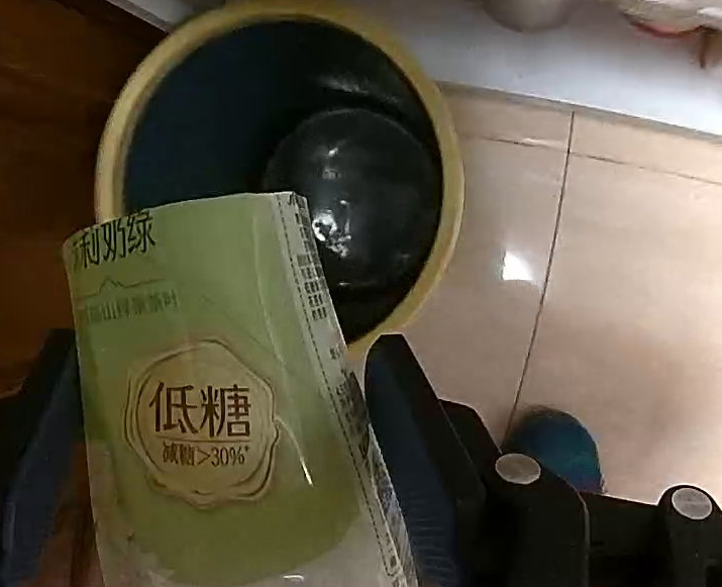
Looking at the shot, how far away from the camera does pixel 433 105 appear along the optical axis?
13.59 inches

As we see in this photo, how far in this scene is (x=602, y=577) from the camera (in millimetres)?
80

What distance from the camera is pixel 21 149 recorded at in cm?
36.8

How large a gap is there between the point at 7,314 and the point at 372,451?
15.55 inches

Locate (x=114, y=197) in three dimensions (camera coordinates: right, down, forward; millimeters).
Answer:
(-163, -62, 388)

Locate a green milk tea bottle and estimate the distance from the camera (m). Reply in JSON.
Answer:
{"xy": [240, 455], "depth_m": 0.097}

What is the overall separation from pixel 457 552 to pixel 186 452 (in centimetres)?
4.5

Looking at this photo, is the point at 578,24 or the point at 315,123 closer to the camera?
the point at 578,24

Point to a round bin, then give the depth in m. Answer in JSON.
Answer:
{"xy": [281, 162], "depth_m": 0.562}

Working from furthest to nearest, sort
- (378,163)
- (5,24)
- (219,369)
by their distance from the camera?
1. (378,163)
2. (5,24)
3. (219,369)

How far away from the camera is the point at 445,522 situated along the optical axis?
8.5 cm

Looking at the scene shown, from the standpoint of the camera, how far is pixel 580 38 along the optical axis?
0.409 m

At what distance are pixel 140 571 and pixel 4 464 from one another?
0.031 m

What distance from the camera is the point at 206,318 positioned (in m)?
0.100

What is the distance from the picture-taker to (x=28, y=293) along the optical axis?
0.426 metres

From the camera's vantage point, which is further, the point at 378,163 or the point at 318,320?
the point at 378,163

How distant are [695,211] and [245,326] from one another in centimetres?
52.9

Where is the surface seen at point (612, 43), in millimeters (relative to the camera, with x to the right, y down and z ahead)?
(193, -169, 406)

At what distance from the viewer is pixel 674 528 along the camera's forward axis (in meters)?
0.076
